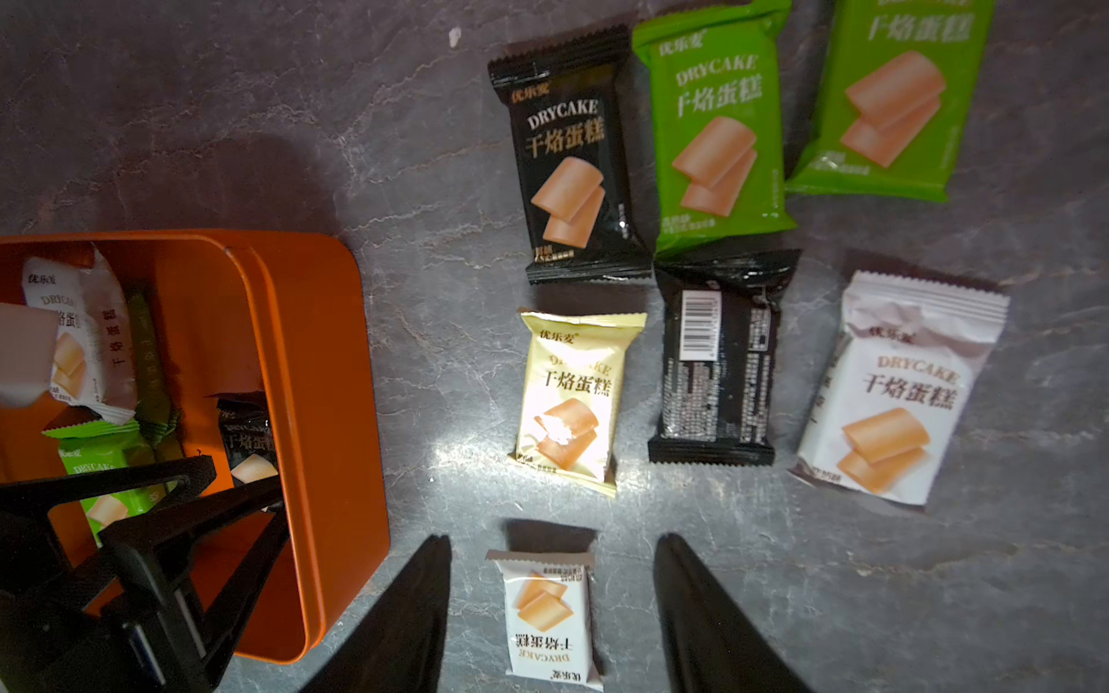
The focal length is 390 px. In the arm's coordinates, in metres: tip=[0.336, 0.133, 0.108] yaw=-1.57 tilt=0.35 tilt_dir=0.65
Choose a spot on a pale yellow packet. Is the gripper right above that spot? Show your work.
Pale yellow packet: pixel (570, 396)
Spot straight below the gripper: (590, 425)
Offset right in the picture: about -0.009 m
Offset up in the picture: about 0.012 m
Picture right, in the arm's axes = (cos(yaw), sin(yaw)) = (cos(-1.57), sin(-1.57)) = (0.001, -1.000)
Picture up, in the arm's axes = (-sin(yaw), cos(yaw)) = (1.000, 0.001)
Move = offset right * picture right + offset up * picture up = -0.009 * (0.001, -1.000) + 0.012 * (1.000, 0.001) = (0.012, 0.009) m
Goal = tip + move = (0.336, 0.133) + (0.012, 0.009) = (0.348, 0.142) m
Length of the move = sqrt(0.012^2 + 0.009^2) = 0.015 m
Lined up (within 0.02 m)? 0.015 < 0.02, so yes
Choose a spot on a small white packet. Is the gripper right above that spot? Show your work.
Small white packet: pixel (549, 624)
Spot straight below the gripper: (590, 425)
Offset right in the picture: about -0.018 m
Offset up in the picture: about -0.106 m
Picture right, in the arm's axes = (cos(yaw), sin(yaw)) = (cos(-1.57), sin(-1.57)) = (0.001, -1.000)
Picture up, in the arm's axes = (-sin(yaw), cos(yaw)) = (1.000, 0.001)
Move = offset right * picture right + offset up * picture up = -0.018 * (0.001, -1.000) + (-0.106) * (1.000, 0.001) = (-0.106, 0.018) m
Goal = tip + move = (0.336, 0.133) + (-0.106, 0.018) = (0.230, 0.151) m
Length of the move = sqrt((-0.106)^2 + 0.018^2) = 0.108 m
Lined up (within 0.02 m)? 0.108 >= 0.02, so no
